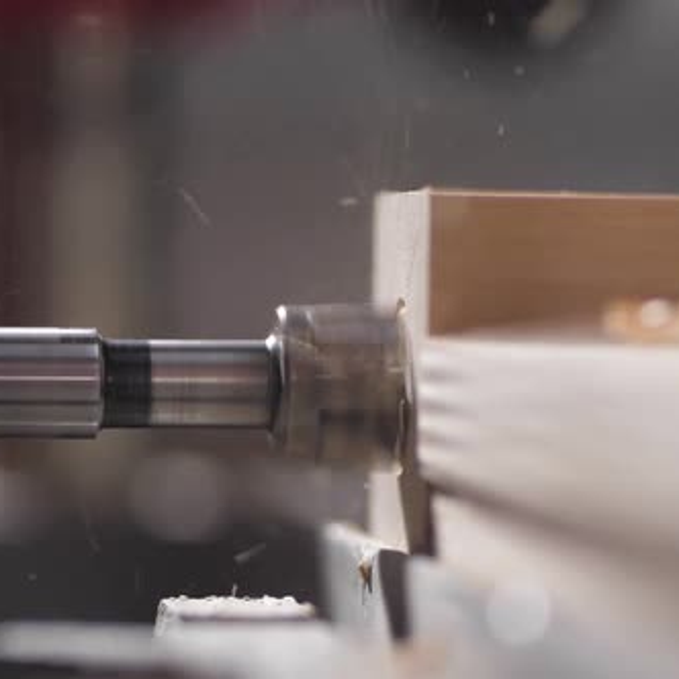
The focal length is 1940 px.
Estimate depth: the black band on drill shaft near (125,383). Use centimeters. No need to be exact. 28 cm
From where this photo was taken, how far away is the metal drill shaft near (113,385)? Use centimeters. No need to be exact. 28 cm
